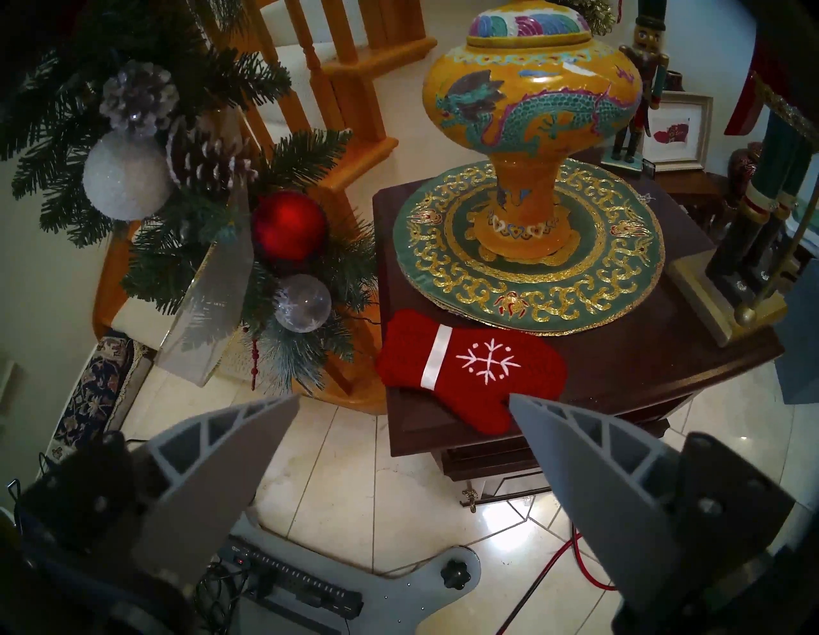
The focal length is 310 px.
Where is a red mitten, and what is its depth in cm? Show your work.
Position in the image: (470, 367)
Opposite edges: (382, 347), (556, 398)
Size in the image = sqrt((556 - 382)**2 + (398 - 347)**2) = 181 px
Real size ~ 11.9 cm
Depth = focal length * real size / size in the image = 310 * 11.9 / 181 = 20.4 cm
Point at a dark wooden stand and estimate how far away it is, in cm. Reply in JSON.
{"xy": [638, 367], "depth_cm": 20.0}
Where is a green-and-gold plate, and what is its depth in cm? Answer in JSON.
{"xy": [612, 269], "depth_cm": 24.4}
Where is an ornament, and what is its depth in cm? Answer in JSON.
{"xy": [126, 181], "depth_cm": 17.4}
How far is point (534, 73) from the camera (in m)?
0.145
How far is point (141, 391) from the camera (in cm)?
118.1
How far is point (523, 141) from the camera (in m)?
0.167
